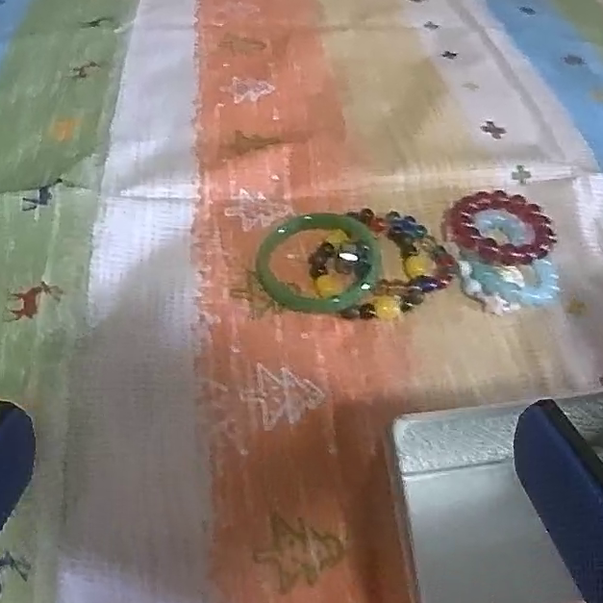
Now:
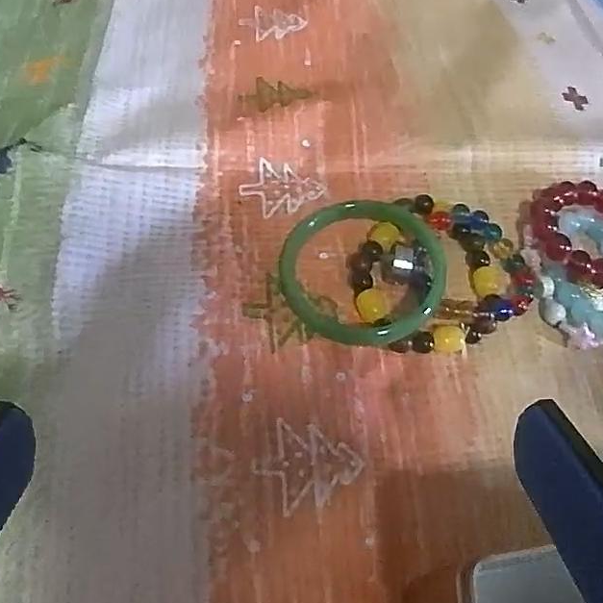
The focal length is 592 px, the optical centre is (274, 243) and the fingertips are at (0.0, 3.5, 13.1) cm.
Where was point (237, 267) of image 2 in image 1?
[225, 265]
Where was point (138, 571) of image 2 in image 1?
[155, 472]
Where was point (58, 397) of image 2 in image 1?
[92, 357]
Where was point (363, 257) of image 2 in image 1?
[319, 254]
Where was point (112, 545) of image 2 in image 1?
[135, 455]
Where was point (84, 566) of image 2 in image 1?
[113, 472]
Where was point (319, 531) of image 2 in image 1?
[293, 441]
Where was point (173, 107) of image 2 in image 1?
[172, 154]
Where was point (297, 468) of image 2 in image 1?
[274, 397]
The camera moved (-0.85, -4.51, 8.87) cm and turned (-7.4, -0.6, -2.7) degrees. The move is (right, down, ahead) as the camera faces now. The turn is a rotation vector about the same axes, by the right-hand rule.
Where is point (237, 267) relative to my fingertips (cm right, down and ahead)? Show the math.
Same point in image 1: (225, 265)
Lens distortion: small
Corrected for the turn = (225, 265) rotated by (7.4, 0.6, 2.7) degrees = (232, 186)
Disparity in y = 186 - 267 = -81 px
Pixels from centre = 186 - 243 = -57 px
Depth = (focal length × move down - pixels from centre × move ahead) / disparity = (592 × (-4.51) - (-57) × 8.87) / (-81) = (-2669.92 - (-505.59)) / (-81) = -2164.33 / (-81) = 26.7 cm
Right of the camera = (x - centre x) × depth / focal length = (237 - 274) × 26.7 / 592 = -1.7 cm
Down from the camera = (y - centre y) × depth / focal length = (267 - 243) × 26.7 / 592 = 1.1 cm
From the fingertips = (right, down, depth) - fingertips = (-1.7, 1.1, 26.7) - (0.0, 3.5, 13.1) = (-1.7, -2.4, 13.6) cm
Is that point where the fingertips would close? no
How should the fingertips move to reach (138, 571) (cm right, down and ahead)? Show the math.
Same point in image 1: (155, 472)
Lens distortion: too large to triangulate
Estimated depth ≈ 18.2 cm
Right of the camera ≈ -4.8 cm
Down from the camera ≈ 11.6 cm
From the fingertips = (right, down, depth) - fingertips = (-4.8, 11.6, 18.2) - (0.0, 3.5, 13.1) = (-4.8, 8.1, 5.1) cm
Is that point where the fingertips would close? no
